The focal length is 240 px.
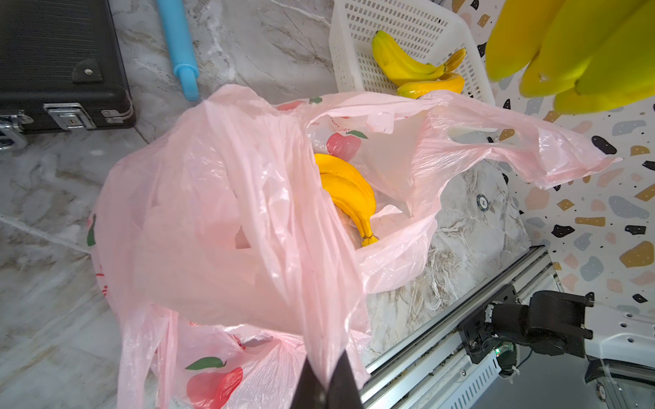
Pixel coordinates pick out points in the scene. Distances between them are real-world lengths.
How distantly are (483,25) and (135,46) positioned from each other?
2.603 ft

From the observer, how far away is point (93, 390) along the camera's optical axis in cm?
23.2

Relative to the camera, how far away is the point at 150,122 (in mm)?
314

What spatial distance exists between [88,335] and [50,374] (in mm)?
37

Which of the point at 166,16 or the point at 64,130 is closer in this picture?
the point at 64,130

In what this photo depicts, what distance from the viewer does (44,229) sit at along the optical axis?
0.248 meters

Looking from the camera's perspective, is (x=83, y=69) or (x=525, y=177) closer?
(x=525, y=177)

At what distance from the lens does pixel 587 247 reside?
58.6 centimetres

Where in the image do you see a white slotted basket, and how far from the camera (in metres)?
(398, 20), 0.497 metres

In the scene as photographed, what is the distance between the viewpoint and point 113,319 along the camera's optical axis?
25.2 cm

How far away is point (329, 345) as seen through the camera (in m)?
0.075

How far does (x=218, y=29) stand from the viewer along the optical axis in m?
0.391

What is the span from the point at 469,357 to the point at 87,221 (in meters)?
0.607

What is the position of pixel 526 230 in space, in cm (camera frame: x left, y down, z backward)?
(-56.8, 7.0, -68.2)

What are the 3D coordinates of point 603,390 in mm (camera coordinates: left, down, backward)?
(-706, 442, -599)

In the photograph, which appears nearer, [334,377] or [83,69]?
[334,377]

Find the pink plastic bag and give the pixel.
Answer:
(231, 210)

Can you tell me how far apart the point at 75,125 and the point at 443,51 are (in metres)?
0.669

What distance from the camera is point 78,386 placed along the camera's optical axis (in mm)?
229
